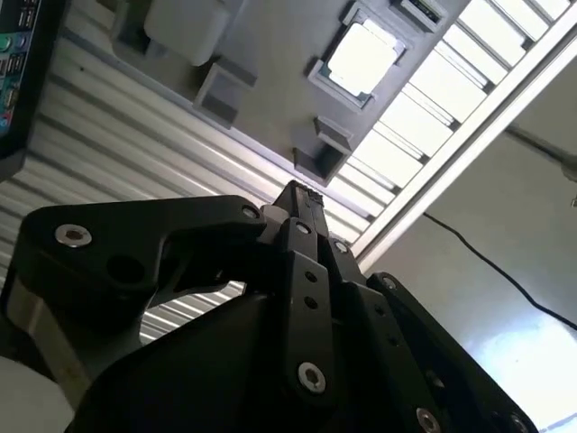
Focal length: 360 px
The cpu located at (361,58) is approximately 4.3 centimeters in width.
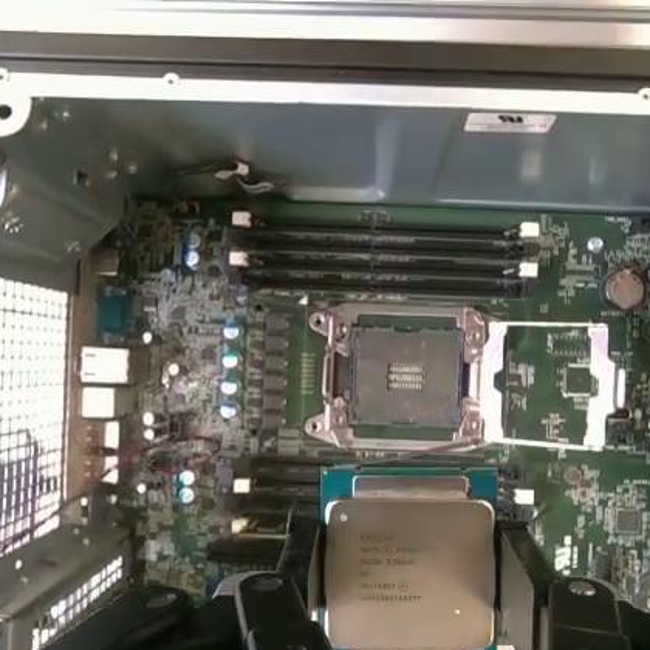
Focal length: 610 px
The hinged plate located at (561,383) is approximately 6.8 centimeters in width.
